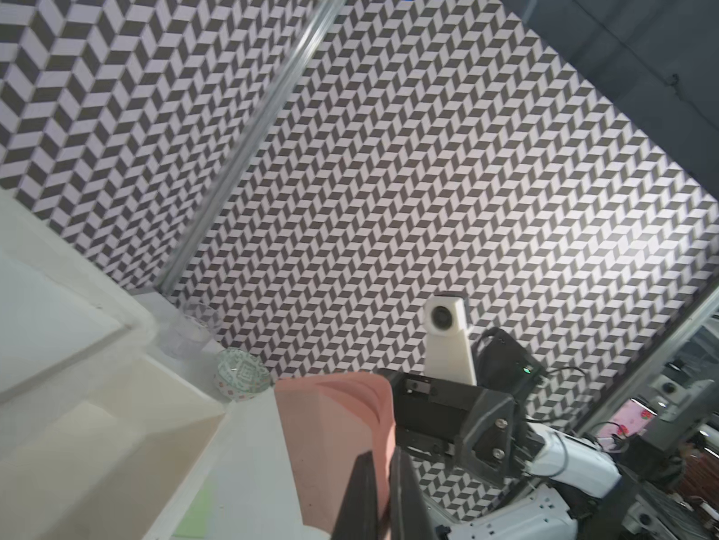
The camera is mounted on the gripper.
The spot at pixel <469, 500> sits 754 mm from the camera.
The spot at pixel <482, 257> sits 690 mm from the camera.
The spot at pixel <554, 433> sits 380 mm from the camera.
The spot at pixel <46, 62> sits 394 mm from the camera.
The spot at pixel <378, 346> sits 744 mm from the camera.
The spot at pixel <270, 127> sits 746 mm from the camera.
In this image, the depth of the spot at pixel <133, 437> is roughly 281 mm.
distance from the spot at pixel <482, 257> to the spot at pixel <554, 433> is roughly 387 mm
